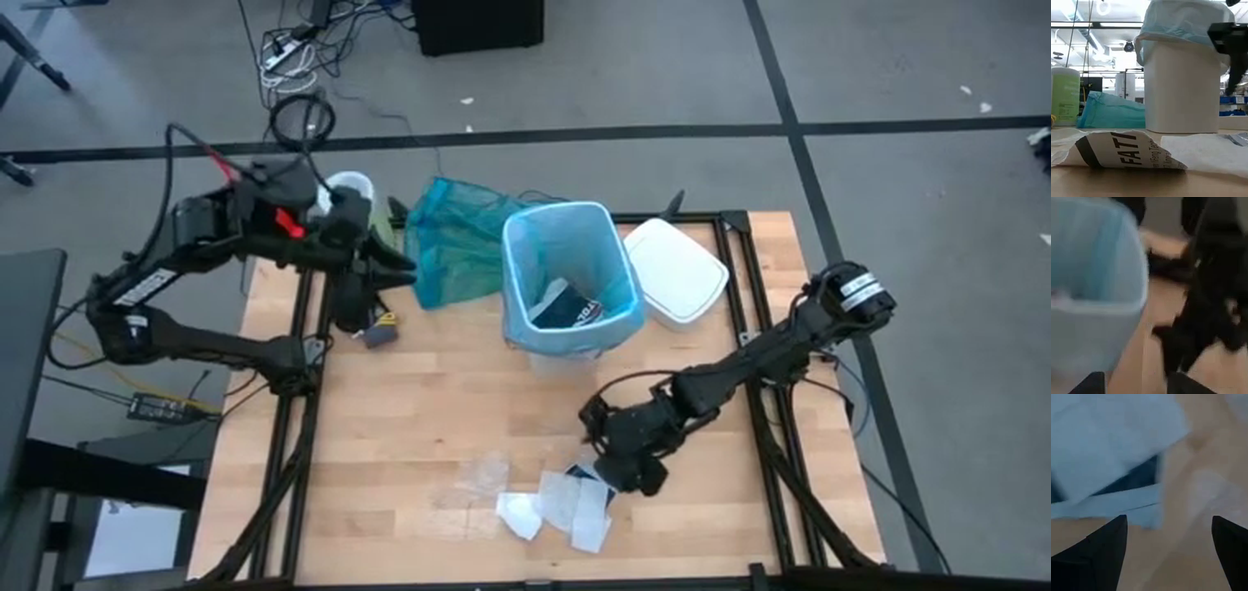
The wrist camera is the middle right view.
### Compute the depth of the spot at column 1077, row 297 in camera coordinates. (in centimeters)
45.5

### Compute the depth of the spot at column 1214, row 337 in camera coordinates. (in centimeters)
48.2

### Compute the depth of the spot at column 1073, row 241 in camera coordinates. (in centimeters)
41.2

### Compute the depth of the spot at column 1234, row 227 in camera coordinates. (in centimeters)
48.9

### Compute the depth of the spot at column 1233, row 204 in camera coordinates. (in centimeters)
50.4

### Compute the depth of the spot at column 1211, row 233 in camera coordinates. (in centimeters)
47.2

